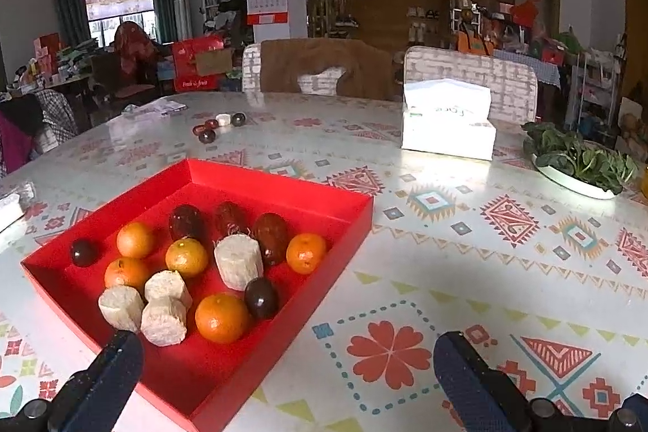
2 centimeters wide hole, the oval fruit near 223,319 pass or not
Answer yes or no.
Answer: no
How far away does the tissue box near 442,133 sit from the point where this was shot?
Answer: ~43.3 centimeters
